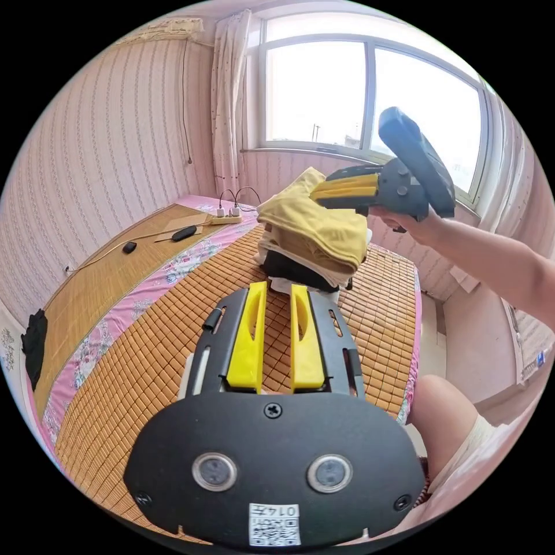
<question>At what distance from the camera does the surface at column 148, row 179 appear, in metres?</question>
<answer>about 0.934 m</answer>
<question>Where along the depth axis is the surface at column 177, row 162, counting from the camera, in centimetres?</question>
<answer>about 105.7 cm</answer>
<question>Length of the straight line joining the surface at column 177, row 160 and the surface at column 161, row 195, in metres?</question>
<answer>about 0.356 m</answer>
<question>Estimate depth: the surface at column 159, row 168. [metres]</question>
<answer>about 0.960 m</answer>
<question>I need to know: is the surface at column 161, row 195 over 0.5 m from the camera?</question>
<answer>yes</answer>
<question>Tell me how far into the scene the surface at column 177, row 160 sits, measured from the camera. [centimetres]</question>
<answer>about 104.4 cm</answer>
